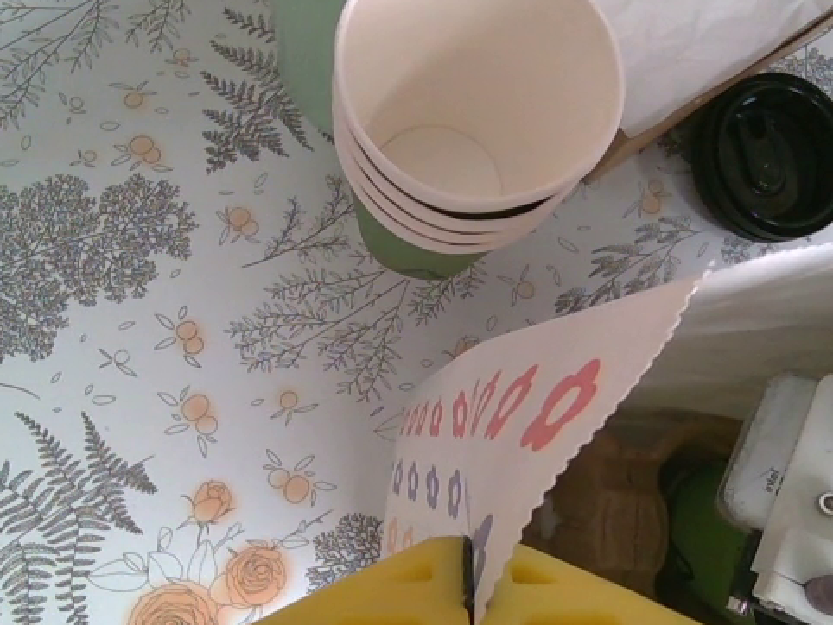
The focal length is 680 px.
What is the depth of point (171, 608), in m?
0.302
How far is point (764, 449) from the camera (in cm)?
17.2
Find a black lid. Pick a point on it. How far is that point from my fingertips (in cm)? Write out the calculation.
Where the fingertips would meet: at (471, 573), depth ≈ 9.4 cm
Black lid: at (773, 157), depth ≈ 37.4 cm
Forward = object depth − fingertip depth = 37.4 − 9.4 = 28.0 cm
Right of the fingertips ≈ 17.4 cm
Down from the fingertips ≈ -12.9 cm
Straight-line distance = √(forward² + right² + down²) = √(28.0² + 17.4² + (-12.9)²) = 35.4 cm
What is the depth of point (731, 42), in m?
0.346
